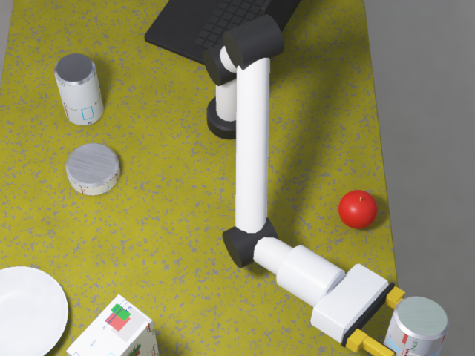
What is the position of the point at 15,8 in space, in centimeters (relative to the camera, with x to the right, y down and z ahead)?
(-41.3, -31.6, 164.1)

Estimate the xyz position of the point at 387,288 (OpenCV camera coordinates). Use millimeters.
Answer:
(213, 157, 1248)

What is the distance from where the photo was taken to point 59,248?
1.39 meters

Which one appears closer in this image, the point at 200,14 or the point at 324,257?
the point at 324,257

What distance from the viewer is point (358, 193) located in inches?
54.38

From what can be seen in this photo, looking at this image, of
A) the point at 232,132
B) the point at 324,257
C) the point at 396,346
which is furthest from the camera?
the point at 232,132

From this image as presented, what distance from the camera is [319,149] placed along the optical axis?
4.881 ft

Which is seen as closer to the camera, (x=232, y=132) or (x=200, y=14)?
(x=232, y=132)

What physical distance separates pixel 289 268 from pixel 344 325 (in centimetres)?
11.7

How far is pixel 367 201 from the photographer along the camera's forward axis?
137.2 cm

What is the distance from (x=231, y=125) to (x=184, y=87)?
0.453 ft

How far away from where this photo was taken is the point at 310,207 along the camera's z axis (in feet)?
4.69

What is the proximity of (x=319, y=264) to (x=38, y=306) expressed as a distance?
43.3 centimetres

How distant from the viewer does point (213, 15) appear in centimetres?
162.0

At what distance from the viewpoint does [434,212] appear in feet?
7.12

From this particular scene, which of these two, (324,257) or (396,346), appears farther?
(324,257)

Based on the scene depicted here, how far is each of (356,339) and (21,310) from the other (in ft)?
1.67

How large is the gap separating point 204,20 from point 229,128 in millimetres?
259

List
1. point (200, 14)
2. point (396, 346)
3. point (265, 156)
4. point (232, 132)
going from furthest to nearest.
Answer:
point (200, 14) > point (232, 132) > point (265, 156) > point (396, 346)

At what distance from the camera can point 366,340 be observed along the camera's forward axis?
118.2 cm

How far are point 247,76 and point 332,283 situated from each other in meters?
0.31

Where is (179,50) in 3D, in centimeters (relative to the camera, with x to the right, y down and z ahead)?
(-10.3, -23.0, 157.9)

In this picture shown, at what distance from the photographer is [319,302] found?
1215 millimetres
